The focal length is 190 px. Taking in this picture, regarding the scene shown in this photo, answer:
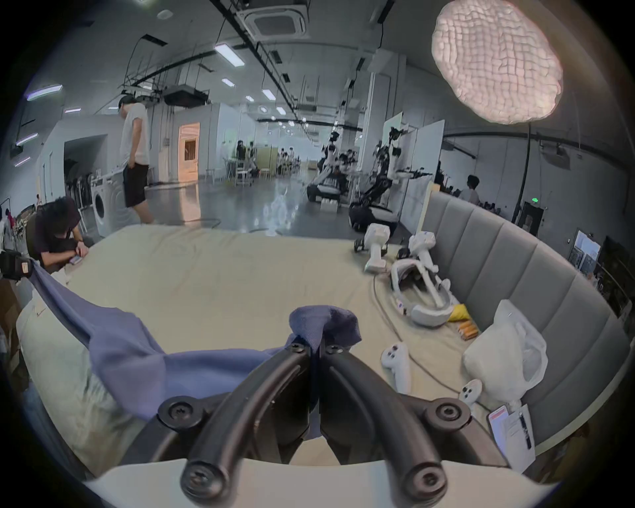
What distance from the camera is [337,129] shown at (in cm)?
588.4

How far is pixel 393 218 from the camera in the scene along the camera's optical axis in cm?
244.2

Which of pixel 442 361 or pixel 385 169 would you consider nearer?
pixel 442 361

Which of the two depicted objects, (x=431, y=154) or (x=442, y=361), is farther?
(x=431, y=154)

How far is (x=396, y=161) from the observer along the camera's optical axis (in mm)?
2061

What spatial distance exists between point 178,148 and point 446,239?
8.148 metres

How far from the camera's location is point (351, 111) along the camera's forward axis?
549.5cm

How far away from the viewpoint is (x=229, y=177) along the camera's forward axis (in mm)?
5799

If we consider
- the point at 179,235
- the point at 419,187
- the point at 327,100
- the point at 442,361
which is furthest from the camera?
the point at 327,100

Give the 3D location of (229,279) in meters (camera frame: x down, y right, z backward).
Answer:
(0.085, -0.299, -0.587)

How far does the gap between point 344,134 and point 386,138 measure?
3103mm

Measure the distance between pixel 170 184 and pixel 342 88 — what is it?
721.6 cm

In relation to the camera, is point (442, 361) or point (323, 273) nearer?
point (442, 361)

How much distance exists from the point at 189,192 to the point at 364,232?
456.0 cm

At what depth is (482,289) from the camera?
18.85 inches

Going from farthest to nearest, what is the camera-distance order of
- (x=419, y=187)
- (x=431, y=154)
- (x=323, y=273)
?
1. (x=419, y=187)
2. (x=431, y=154)
3. (x=323, y=273)

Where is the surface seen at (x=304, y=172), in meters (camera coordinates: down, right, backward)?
(-2.851, -0.455, -6.170)

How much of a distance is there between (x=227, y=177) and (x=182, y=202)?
2.998 m

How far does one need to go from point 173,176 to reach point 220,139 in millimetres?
2332

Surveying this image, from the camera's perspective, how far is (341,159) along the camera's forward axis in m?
3.560

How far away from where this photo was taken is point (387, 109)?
4288 mm

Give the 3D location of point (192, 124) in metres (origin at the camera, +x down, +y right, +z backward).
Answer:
(-4.738, -4.588, -4.770)

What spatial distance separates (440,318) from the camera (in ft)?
1.516
